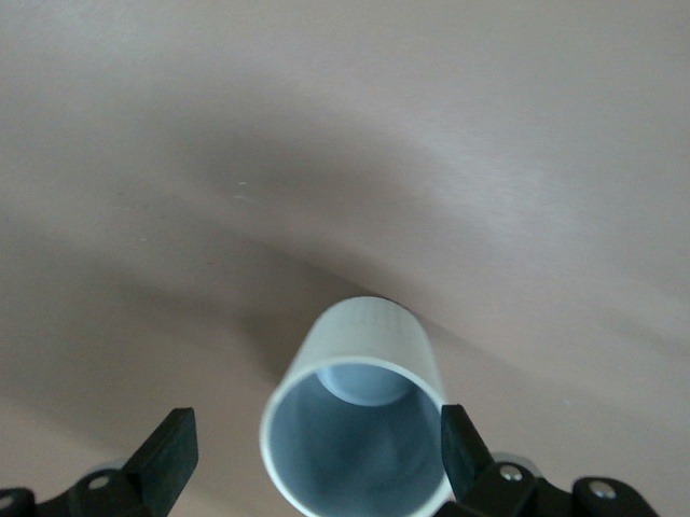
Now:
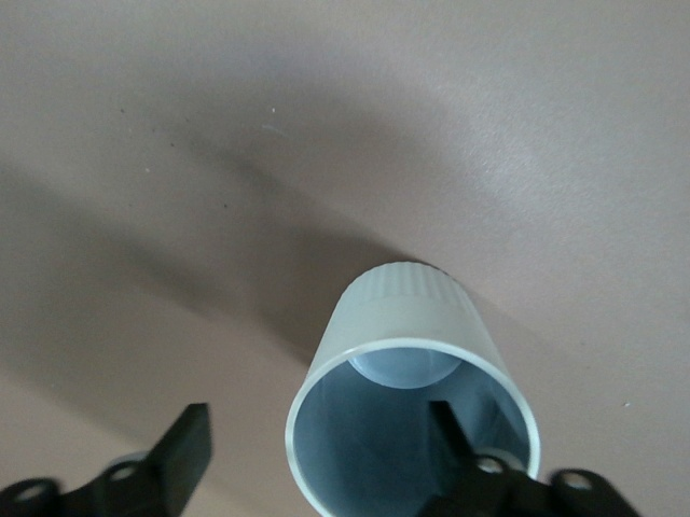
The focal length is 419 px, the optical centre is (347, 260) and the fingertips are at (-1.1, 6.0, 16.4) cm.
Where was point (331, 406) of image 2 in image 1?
[302, 414]
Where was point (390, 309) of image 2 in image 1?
[353, 333]
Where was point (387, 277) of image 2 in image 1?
[350, 309]
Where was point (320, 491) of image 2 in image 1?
[296, 490]
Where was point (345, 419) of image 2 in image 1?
[312, 428]
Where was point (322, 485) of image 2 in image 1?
[298, 484]
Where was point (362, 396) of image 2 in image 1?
[329, 410]
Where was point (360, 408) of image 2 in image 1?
[328, 420]
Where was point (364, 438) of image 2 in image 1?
[332, 446]
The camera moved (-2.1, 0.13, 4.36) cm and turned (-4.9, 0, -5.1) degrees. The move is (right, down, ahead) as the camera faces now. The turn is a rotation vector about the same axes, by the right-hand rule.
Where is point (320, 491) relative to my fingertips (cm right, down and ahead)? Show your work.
Same point in image 1: (296, 490)
Lens distortion: small
Corrected for the turn = (296, 490) rotated by (4.9, 0, 5.1) degrees = (280, 440)
Shift in y = 440 - 491 = -51 px
Pixels from centre = 440 - 260 = 180 px
Depth = (focal length * move down - pixels from centre * move ahead) / shift = (419 * 0.13 - 180 * 4.36) / (-51) = (54.47 - 784.8) / (-51) = -730.33 / (-51) = 14.3 cm
Right of the camera = (x - centre x) * depth / focal length = (320 - 347) * 14.3 / 419 = -0.9 cm
Down from the camera = (y - centre y) * depth / focal length = (491 - 260) * 14.3 / 419 = 7.9 cm
Offset = (right, down, depth) - fingertips = (-0.9, 7.9, 14.3) - (-1.1, 6.0, 16.4) = (0.2, 1.9, -2.1) cm
Between the fingers? maybe
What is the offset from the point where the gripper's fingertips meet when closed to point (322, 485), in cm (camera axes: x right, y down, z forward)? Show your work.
Same point in image 1: (298, 484)
Lens distortion: small
Corrected for the turn = (298, 484) rotated by (4.9, 0, 5.1) degrees = (283, 435)
Shift in y = 435 - 485 = -50 px
Pixels from centre = 435 - 260 = 175 px
Depth = (focal length * move down - pixels from centre * move ahead) / shift = (419 * 0.13 - 175 * 4.36) / (-50) = (54.47 - 763) / (-50) = -708.53 / (-50) = 14.2 cm
Right of the camera = (x - centre x) * depth / focal length = (322 - 347) * 14.2 / 419 = -0.8 cm
Down from the camera = (y - centre y) * depth / focal length = (485 - 260) * 14.2 / 419 = 7.6 cm
Offset = (right, down, depth) - fingertips = (-0.8, 7.6, 14.2) - (-1.1, 6.0, 16.4) = (0.3, 1.6, -2.2) cm
Between the fingers? maybe
